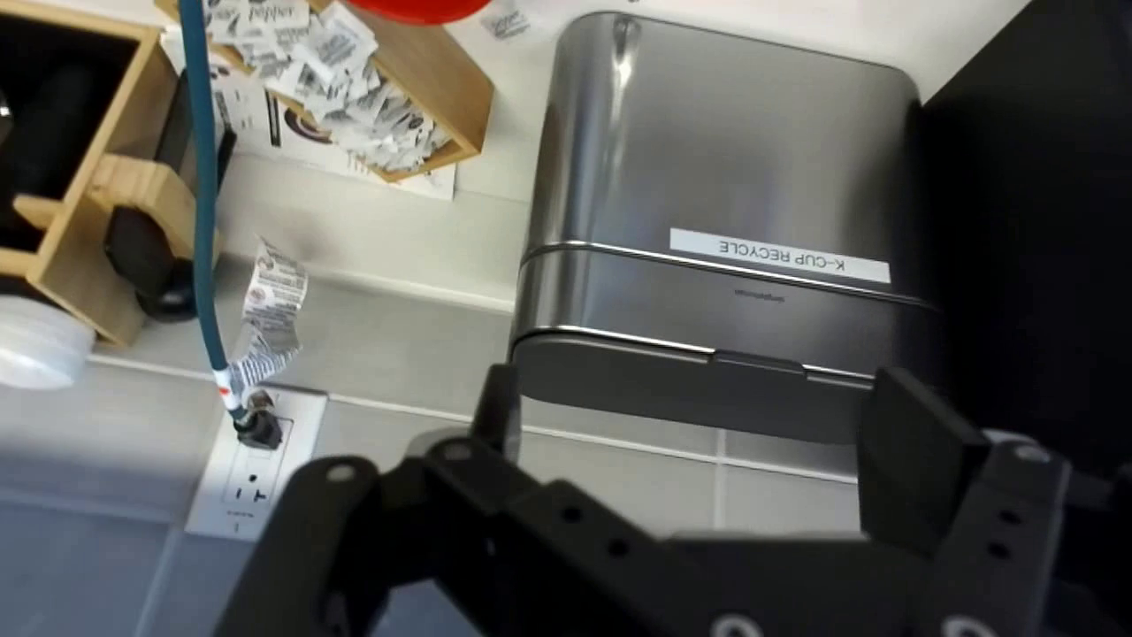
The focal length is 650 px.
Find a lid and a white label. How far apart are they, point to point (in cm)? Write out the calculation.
Lid: at (45, 337), depth ≈ 40.8 cm
White label: at (690, 241), depth ≈ 33.5 cm
Gap in the image plane ≈ 39.5 cm
Depth gap = 40.8 − 33.5 = 7.3 cm
Distance = √(gap in the image plane² + depth gap²) = √(39.5² + 7.3²) = 40.2 cm
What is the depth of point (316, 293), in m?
0.545
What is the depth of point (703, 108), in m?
0.371
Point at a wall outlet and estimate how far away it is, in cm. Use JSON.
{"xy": [249, 471], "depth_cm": 48.0}
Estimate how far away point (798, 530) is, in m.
0.545
